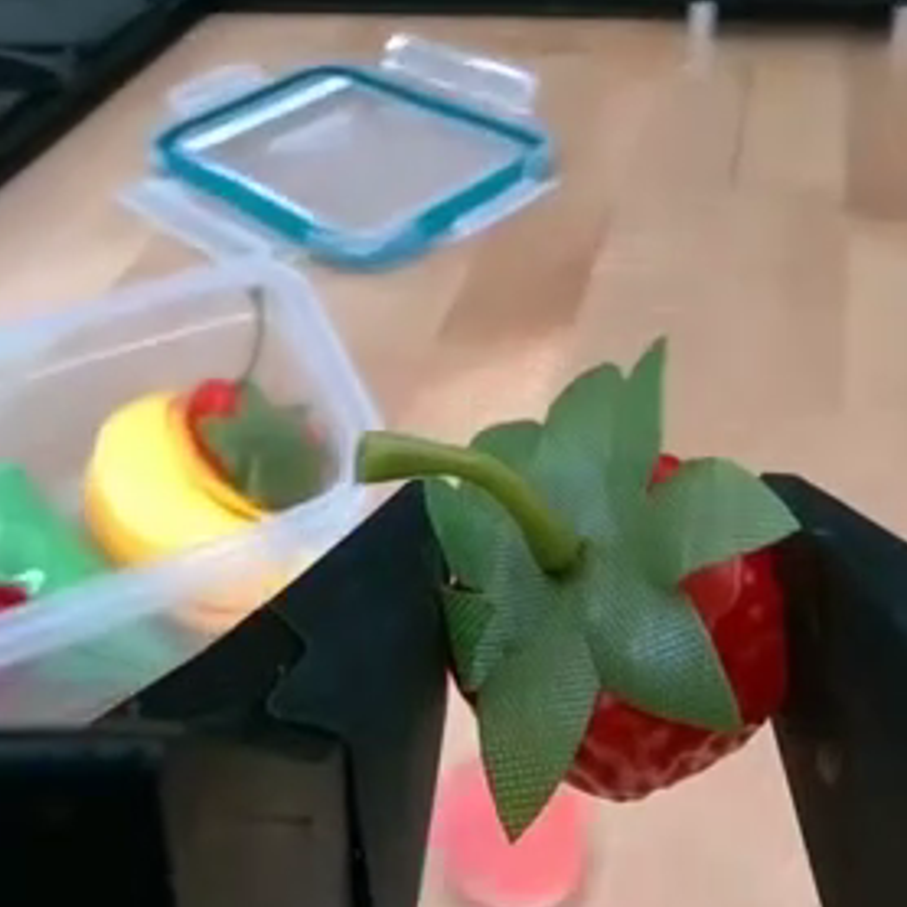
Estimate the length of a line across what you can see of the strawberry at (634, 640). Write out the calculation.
Actual size ≈ 3.3 cm
Opposite edges: (545, 422), (690, 775)
Size in the image = √((690 − 545)² + (775 − 422)²) = 382 px
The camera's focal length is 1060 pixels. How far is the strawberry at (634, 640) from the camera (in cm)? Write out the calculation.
Depth = focal length × actual size ÷ size in the image = 1060 × 3.3 ÷ 382 = 9.2 cm
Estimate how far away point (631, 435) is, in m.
0.096
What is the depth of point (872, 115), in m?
0.489
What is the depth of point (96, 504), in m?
0.279
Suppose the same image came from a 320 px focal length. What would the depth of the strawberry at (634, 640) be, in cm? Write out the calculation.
Depth = focal length × actual size ÷ size in the image = 320 × 3.3 ÷ 382 = 2.8 cm
